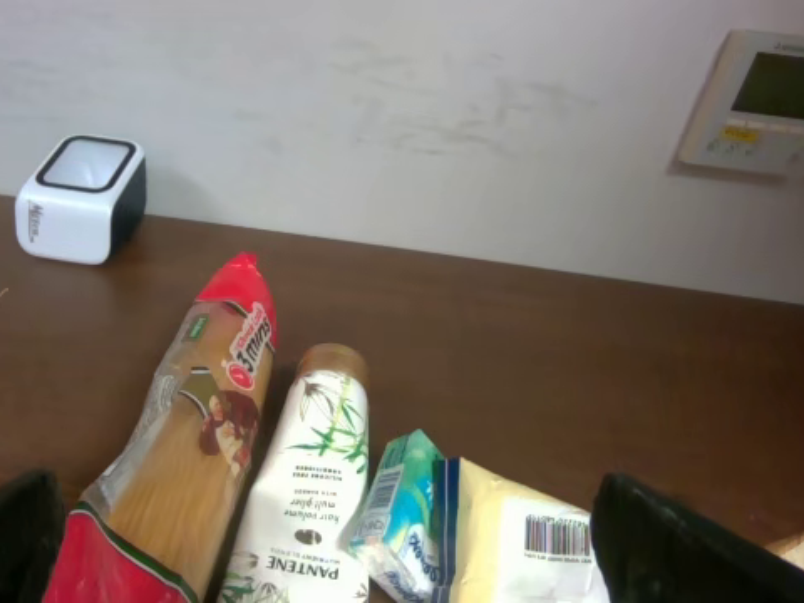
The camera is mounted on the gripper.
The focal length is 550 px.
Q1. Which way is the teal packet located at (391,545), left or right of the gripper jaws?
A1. right

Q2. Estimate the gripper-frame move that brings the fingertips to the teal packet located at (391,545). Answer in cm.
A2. 2.8 cm to the right, 12.5 cm down, 9.9 cm forward

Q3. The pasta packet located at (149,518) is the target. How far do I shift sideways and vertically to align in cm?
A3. 7.1 cm to the left, 10.0 cm down

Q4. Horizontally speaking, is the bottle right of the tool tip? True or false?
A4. false

